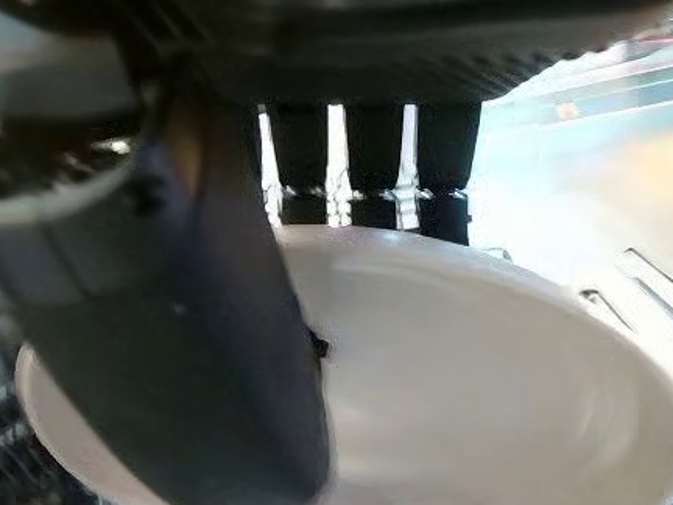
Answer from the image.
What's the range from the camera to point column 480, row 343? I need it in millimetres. About 121 millimetres from the camera.
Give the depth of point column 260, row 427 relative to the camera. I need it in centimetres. 7.5 centimetres, roughly.
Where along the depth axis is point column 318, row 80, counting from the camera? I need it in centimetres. It's about 6.2 centimetres away.
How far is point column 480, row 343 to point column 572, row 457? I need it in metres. Around 0.063 metres, point to point.
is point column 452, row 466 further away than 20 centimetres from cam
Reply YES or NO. NO
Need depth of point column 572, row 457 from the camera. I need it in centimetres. It's roughly 14.8 centimetres from the lens.
